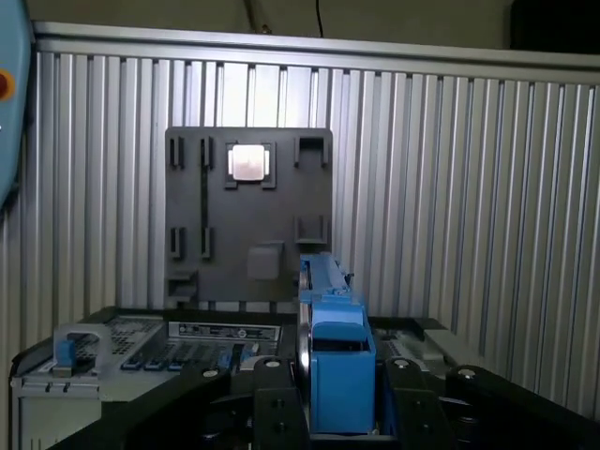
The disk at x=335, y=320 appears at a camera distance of 13 cm.
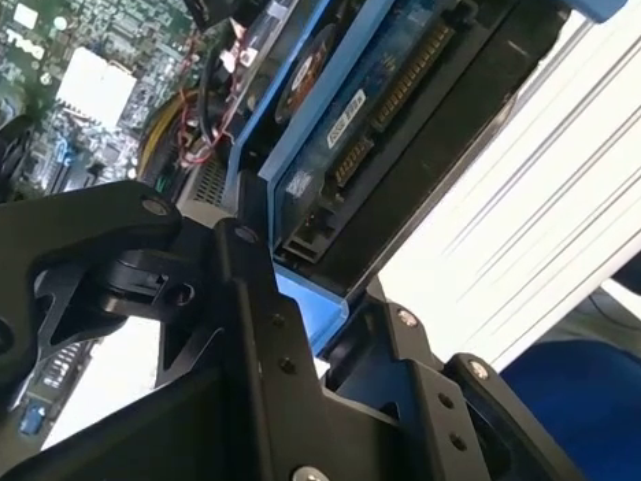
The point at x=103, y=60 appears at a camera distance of 36 cm.
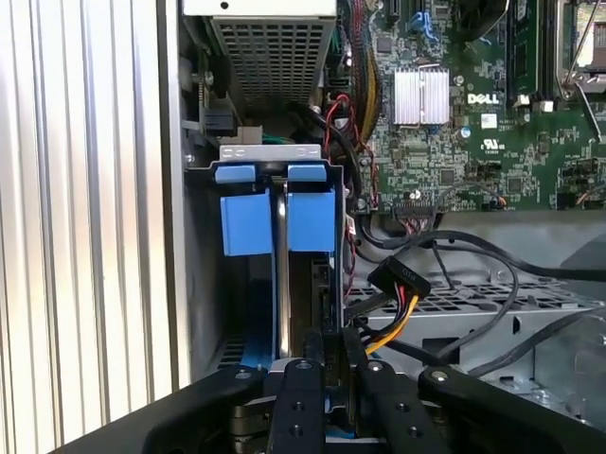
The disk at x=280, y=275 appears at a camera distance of 18 cm.
